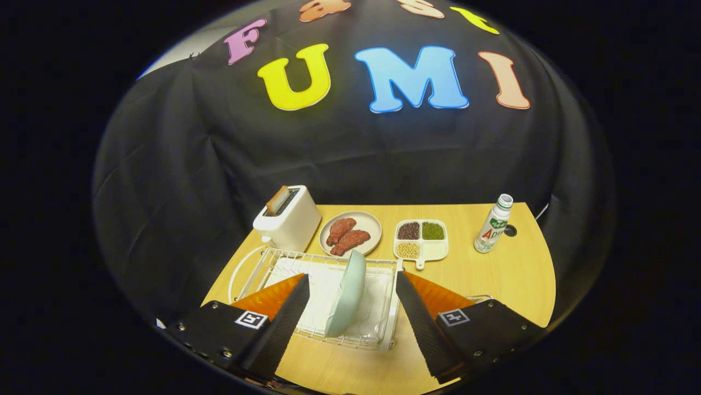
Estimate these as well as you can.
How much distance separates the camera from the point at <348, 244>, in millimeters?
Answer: 527mm
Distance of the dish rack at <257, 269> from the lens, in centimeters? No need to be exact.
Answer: 43cm
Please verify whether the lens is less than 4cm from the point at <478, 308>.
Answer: nope
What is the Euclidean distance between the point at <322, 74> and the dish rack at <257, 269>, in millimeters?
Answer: 742mm
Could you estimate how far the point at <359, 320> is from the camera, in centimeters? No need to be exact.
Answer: 32cm
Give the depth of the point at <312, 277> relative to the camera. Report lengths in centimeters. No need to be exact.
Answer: 45cm
